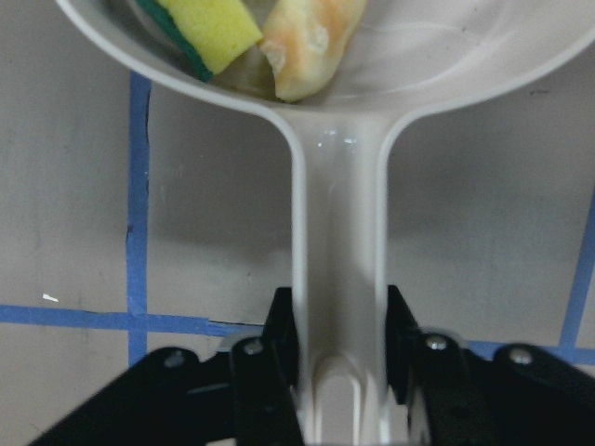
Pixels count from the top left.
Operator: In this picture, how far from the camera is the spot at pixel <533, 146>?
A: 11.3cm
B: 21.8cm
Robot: B
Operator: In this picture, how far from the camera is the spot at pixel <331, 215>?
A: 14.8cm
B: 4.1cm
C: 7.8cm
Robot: A
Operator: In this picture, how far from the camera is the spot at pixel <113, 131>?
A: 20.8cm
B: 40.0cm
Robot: A
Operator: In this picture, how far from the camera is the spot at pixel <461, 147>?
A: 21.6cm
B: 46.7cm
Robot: A
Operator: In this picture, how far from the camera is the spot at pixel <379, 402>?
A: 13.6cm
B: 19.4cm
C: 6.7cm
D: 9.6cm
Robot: A
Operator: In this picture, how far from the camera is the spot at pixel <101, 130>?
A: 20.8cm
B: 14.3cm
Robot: A
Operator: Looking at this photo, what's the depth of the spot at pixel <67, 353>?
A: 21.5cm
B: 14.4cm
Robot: A
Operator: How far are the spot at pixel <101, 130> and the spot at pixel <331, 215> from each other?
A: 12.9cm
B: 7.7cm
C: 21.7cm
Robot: A
